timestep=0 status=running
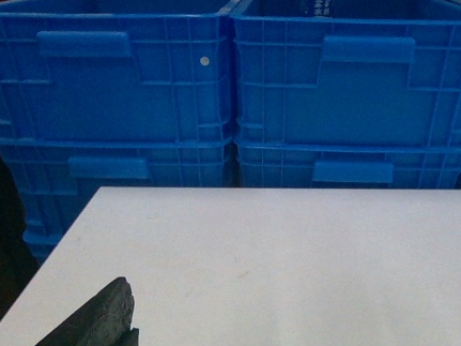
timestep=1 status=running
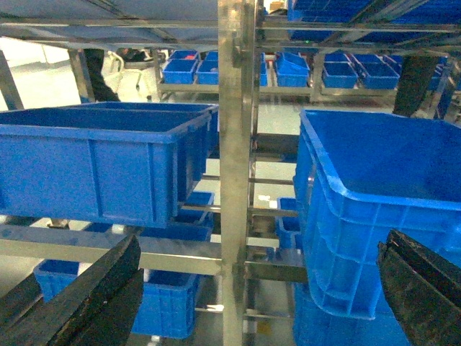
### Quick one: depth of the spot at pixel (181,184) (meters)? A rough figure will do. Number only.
0.56

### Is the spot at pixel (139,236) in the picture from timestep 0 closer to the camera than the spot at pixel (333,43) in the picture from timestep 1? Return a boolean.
true

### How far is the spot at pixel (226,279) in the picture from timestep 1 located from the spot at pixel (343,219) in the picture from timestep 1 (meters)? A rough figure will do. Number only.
0.26

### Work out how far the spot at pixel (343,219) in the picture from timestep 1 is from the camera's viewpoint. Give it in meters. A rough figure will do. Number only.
0.30

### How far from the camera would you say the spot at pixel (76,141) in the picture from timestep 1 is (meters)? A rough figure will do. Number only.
0.48

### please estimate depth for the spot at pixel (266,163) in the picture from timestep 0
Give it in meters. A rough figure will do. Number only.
0.58

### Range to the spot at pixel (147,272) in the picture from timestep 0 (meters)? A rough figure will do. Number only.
0.44

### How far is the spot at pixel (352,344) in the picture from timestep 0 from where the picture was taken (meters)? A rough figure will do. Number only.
0.34

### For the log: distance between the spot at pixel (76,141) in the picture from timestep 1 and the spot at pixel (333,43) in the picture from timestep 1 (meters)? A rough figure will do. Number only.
0.73

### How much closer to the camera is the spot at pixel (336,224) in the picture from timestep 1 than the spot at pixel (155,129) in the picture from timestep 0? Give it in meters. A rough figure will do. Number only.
0.25

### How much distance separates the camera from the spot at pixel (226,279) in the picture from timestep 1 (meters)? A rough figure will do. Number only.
0.49

